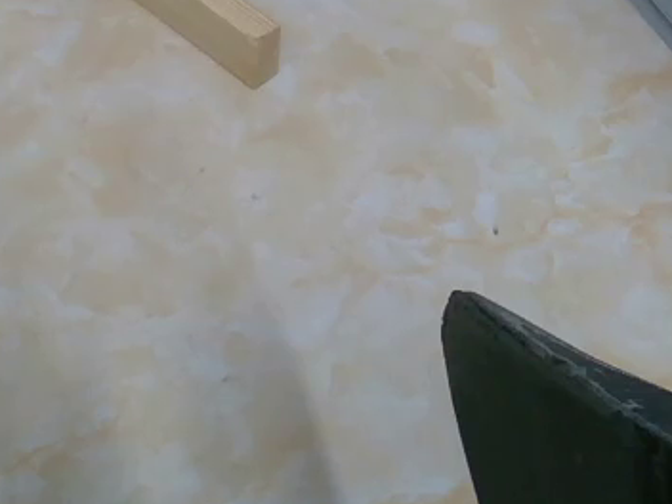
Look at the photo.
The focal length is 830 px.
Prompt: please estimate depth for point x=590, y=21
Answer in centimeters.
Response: 32.4 cm.

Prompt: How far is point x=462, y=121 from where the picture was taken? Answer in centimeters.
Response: 29.0 cm.

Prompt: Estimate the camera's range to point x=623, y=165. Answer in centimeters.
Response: 28.8 cm.

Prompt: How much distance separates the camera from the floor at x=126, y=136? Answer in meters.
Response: 0.270 m.

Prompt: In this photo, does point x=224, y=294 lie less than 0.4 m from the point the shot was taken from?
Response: Yes.

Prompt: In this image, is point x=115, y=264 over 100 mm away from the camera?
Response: Yes.

